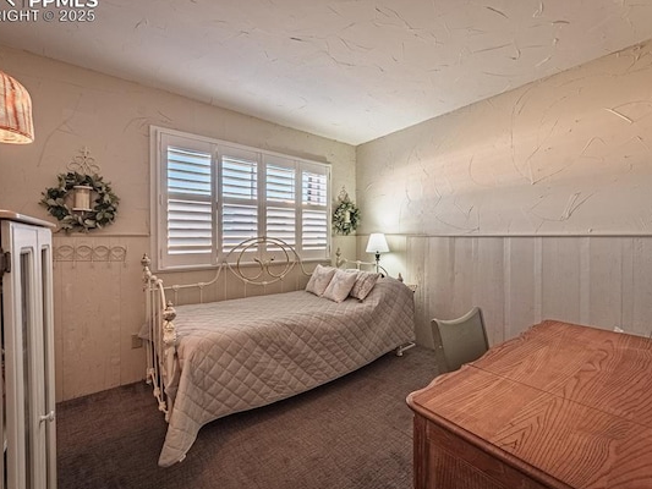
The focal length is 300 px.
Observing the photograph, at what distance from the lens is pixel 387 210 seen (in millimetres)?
3748

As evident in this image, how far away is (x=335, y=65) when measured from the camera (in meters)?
2.24

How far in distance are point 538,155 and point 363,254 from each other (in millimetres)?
2290

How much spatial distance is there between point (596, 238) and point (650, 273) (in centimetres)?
36

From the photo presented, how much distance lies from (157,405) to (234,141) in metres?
2.42

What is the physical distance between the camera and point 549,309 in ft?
7.84

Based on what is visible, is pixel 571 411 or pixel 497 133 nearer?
pixel 571 411

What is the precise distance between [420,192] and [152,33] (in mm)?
2738

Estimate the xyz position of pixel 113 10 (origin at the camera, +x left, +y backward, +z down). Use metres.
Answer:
(1.24, -1.75, -1.37)

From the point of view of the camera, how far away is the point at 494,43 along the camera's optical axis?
6.41 feet

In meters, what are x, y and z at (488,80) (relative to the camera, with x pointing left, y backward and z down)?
(-1.38, -2.42, -1.39)

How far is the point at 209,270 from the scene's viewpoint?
2969 millimetres

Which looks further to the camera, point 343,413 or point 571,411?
point 343,413

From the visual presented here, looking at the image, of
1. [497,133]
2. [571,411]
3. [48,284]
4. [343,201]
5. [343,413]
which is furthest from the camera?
[343,201]

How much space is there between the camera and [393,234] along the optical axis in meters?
3.66

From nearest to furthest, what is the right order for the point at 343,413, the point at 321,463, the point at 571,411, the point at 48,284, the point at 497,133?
the point at 571,411
the point at 48,284
the point at 321,463
the point at 343,413
the point at 497,133

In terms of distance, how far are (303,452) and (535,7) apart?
2.88 m

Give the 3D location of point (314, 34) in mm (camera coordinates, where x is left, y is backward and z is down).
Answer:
(68, -1909, -1370)

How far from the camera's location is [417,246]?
11.1ft

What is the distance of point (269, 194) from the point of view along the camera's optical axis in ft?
11.0

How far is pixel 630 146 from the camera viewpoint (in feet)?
6.53

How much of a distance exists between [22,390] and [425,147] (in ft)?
11.4
